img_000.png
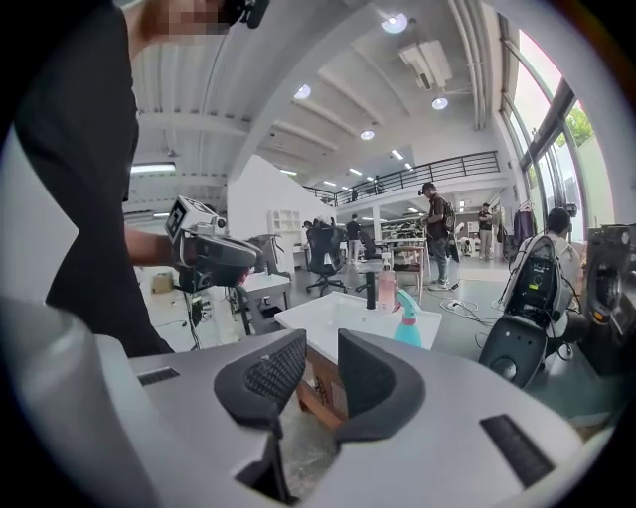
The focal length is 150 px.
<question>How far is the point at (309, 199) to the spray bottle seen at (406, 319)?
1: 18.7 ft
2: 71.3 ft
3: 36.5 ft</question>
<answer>1</answer>
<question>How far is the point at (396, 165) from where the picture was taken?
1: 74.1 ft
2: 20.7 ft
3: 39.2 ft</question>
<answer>2</answer>
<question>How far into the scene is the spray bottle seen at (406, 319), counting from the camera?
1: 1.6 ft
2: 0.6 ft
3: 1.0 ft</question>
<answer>3</answer>
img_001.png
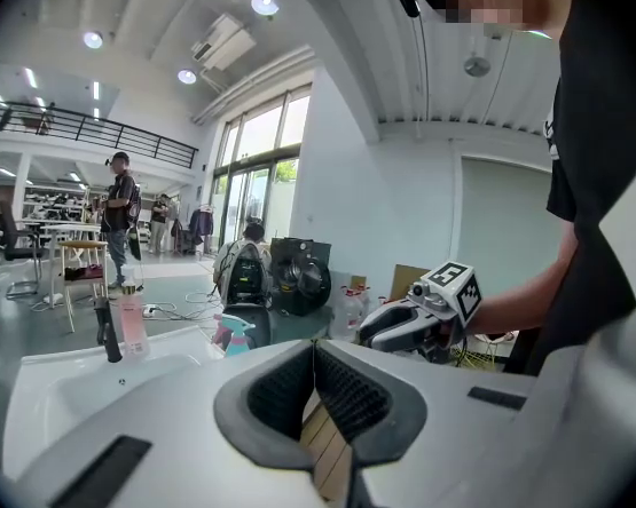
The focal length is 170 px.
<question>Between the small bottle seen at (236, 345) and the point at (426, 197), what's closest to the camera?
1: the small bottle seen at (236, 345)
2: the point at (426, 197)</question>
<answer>1</answer>
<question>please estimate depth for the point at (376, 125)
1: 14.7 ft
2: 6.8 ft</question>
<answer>2</answer>
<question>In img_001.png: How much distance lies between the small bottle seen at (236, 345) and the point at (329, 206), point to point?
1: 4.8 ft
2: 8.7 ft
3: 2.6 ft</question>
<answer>2</answer>
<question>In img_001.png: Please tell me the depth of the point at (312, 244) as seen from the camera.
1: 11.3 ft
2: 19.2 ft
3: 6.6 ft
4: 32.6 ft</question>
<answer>3</answer>
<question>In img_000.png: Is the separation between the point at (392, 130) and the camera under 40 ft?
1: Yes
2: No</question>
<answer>1</answer>
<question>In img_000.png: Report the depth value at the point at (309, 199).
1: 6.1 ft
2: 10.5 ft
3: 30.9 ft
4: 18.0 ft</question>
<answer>4</answer>
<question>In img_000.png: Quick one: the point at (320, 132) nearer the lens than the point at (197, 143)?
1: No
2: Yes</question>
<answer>1</answer>
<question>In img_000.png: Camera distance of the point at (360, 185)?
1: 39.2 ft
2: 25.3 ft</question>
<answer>2</answer>
